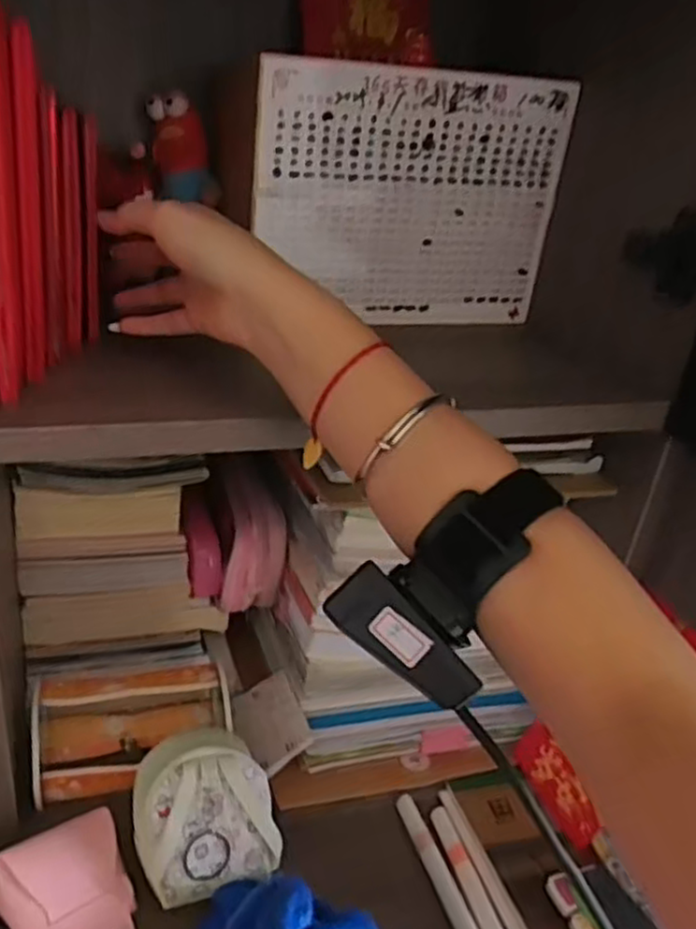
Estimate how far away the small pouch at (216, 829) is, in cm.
45.1
